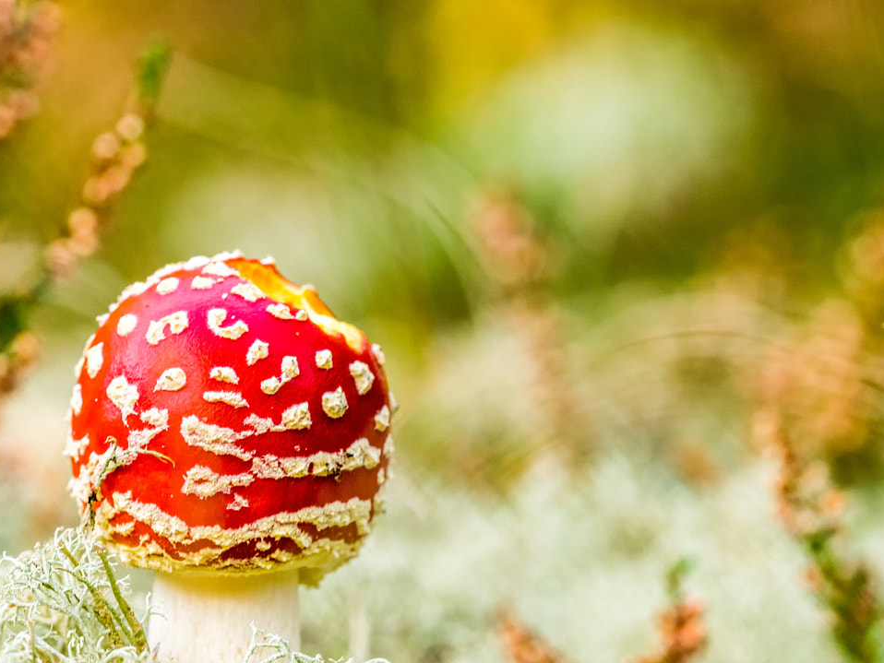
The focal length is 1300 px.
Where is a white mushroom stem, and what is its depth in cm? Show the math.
Location: (222, 623)
Opposite edges: (149, 628), (296, 621)
Span in the image = √((296 - 149)² + (628 - 621)²) = 147 px
Physical span ≈ 2.8 cm
Depth = focal length · physical span / span in the image = 1300 · 2.8 / 147 = 24.8 cm
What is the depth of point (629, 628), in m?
0.337
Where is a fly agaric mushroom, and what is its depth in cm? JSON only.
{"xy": [227, 448], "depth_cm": 22.7}
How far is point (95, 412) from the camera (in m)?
0.235
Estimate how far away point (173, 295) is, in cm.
23.5
